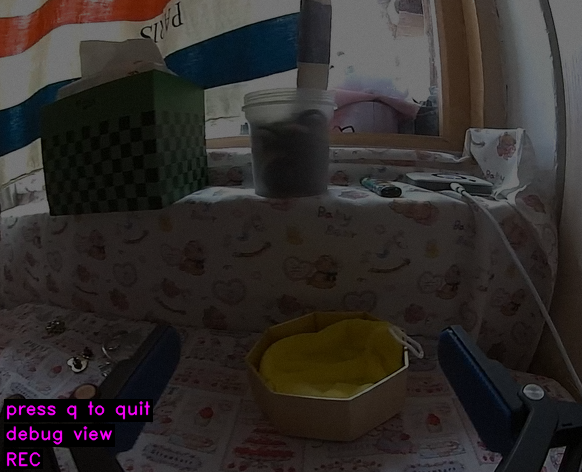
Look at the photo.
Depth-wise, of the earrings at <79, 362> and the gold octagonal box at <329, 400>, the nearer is the gold octagonal box.
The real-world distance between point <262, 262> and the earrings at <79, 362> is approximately 22 centimetres.
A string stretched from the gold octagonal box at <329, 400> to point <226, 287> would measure 17 centimetres.
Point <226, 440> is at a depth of 17 centimetres.
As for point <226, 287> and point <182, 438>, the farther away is point <226, 287>.
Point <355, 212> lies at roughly 26 centimetres from the camera.
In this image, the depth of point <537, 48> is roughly 22 centimetres.
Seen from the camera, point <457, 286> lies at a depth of 28 centimetres.
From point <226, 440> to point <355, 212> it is 21 centimetres.
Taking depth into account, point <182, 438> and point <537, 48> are 52 centimetres apart.
